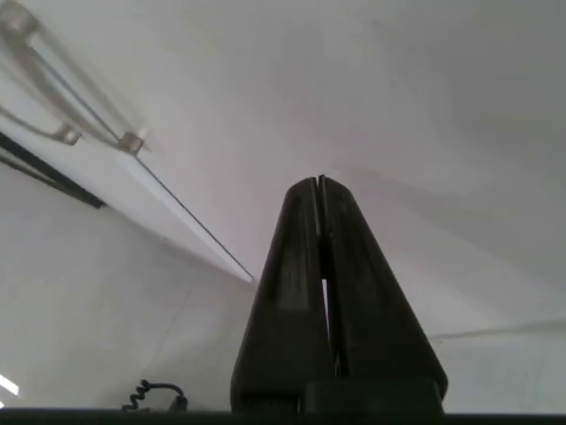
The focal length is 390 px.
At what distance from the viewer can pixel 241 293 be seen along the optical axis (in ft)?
2.92

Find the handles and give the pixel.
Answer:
[33,82]

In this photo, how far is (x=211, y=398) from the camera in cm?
82.4

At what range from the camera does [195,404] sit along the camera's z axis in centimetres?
83.3

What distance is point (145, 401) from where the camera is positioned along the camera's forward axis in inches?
33.25
